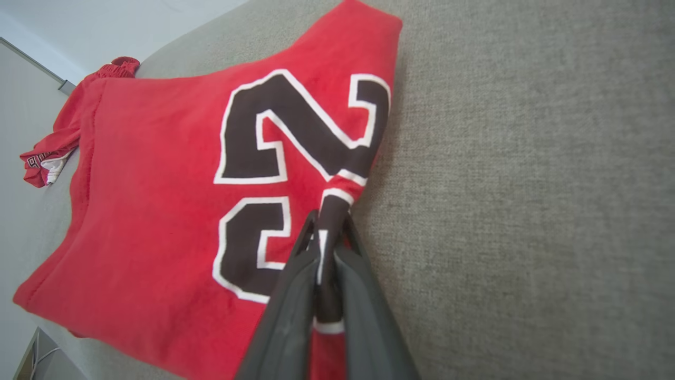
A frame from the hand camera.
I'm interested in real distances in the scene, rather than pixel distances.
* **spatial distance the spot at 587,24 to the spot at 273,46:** 185 mm
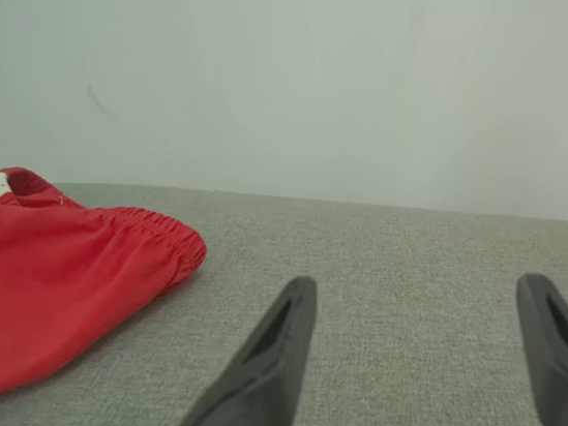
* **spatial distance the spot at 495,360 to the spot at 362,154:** 354 mm
